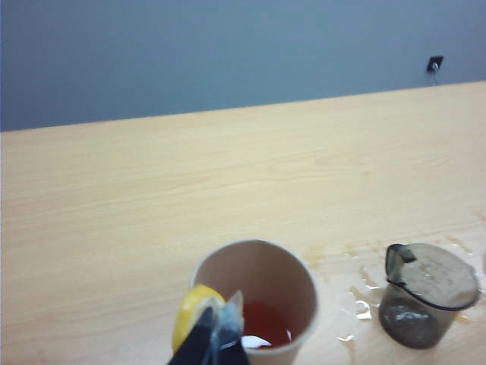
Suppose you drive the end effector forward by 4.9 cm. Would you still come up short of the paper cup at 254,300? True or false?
true
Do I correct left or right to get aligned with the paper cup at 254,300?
right
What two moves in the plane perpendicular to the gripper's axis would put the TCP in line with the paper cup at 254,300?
1.1 cm right, then 11.7 cm down
